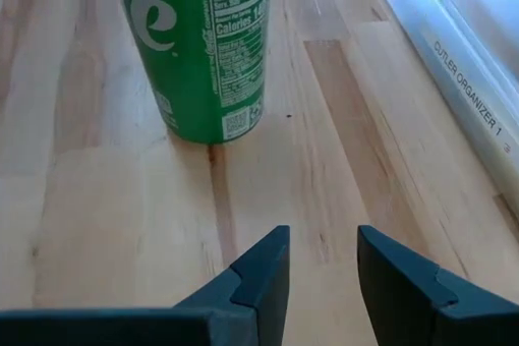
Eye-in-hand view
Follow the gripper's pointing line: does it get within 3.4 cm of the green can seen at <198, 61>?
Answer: no
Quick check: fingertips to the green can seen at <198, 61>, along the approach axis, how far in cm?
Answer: 5.8
